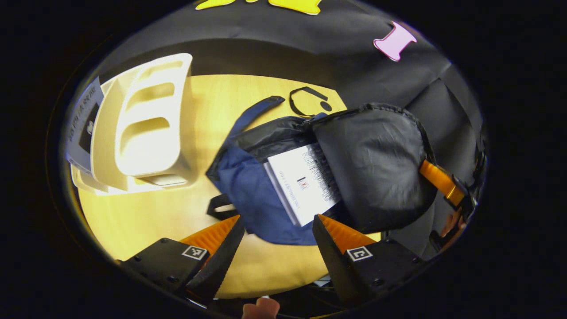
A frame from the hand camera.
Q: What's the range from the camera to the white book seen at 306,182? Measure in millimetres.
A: Around 274 mm
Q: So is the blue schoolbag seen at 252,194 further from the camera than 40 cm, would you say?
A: No
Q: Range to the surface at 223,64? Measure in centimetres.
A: Around 30.8 cm
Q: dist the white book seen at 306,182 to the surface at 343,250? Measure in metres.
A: Around 0.204 m
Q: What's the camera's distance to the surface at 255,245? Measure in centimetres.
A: Around 23.3 cm
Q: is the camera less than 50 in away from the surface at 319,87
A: Yes
